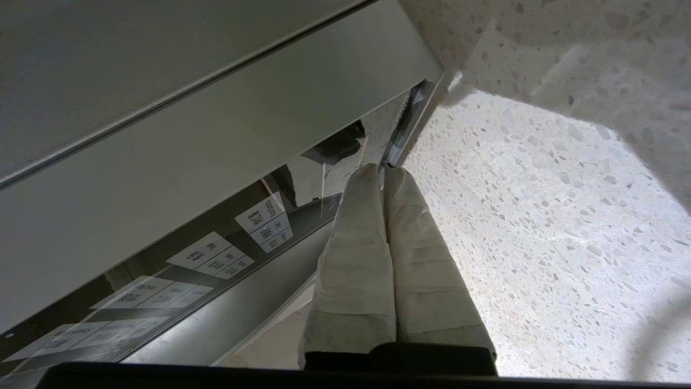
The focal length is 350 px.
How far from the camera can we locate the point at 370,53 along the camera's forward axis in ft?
0.306

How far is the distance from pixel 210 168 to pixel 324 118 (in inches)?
1.21

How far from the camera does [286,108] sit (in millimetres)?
85

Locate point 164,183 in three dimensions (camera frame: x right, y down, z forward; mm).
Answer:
(-41, -3, 78)

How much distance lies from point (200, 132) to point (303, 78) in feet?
0.092

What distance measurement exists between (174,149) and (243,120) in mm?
17

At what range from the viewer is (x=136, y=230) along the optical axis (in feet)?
0.250

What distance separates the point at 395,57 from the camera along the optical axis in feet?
0.315

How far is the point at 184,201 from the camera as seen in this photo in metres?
0.079

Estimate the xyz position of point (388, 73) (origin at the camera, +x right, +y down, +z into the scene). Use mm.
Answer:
(11, -33, 95)

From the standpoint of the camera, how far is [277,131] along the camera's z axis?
0.272 feet

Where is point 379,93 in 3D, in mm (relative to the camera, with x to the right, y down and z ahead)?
(9, -28, 94)

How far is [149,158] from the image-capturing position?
3.00 inches

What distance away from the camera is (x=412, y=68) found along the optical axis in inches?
3.86

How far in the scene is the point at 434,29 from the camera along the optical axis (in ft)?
0.447
